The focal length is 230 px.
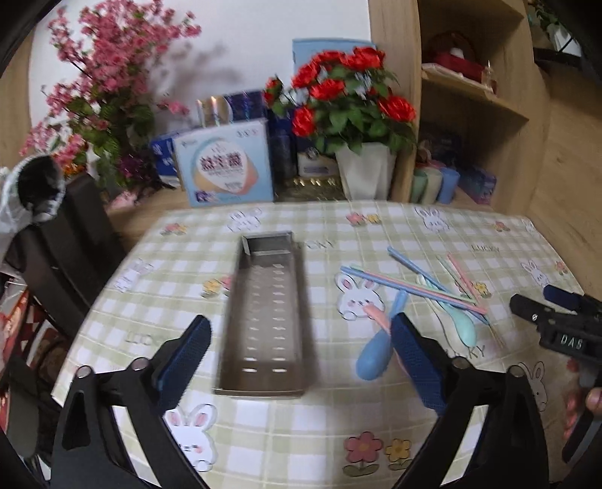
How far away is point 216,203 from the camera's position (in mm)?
671

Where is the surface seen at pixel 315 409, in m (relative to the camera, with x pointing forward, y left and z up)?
(0.215, -0.018, -0.178)

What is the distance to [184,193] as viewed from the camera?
784 millimetres

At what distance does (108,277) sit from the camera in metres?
0.559

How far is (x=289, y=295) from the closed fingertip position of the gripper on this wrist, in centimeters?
22.4

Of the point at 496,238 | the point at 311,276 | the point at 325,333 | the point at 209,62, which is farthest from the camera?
the point at 209,62

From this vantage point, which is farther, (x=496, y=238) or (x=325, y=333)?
(x=496, y=238)

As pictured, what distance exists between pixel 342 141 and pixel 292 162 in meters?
0.311

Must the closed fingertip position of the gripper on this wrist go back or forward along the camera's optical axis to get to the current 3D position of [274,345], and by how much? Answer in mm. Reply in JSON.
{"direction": "forward", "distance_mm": 153}

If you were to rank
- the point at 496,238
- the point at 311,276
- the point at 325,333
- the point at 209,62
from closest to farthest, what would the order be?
the point at 325,333, the point at 311,276, the point at 496,238, the point at 209,62

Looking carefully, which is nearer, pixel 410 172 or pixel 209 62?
pixel 410 172

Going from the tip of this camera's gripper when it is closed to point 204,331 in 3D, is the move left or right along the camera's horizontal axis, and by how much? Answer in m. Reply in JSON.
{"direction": "left", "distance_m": 0.046}

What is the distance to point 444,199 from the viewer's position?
612mm

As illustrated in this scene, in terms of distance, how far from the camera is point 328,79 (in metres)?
0.358

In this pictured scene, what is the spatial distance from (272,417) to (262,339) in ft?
0.356

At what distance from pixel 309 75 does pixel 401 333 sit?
0.483 meters

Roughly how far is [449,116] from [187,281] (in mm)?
1025

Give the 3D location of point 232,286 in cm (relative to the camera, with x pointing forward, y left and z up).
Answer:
(31.4, 9.4, -5.1)

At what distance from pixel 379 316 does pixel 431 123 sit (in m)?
0.805

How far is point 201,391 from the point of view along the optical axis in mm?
229

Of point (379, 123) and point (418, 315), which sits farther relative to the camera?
point (379, 123)

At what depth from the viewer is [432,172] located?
56.2cm

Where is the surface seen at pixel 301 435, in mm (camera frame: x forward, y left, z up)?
(190, -2, -199)

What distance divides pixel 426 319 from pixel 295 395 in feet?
0.712

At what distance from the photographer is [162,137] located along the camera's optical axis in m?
0.713

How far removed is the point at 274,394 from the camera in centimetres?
19.7

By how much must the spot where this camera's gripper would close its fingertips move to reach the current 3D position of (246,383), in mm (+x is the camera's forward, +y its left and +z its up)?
(110, 63, -127)
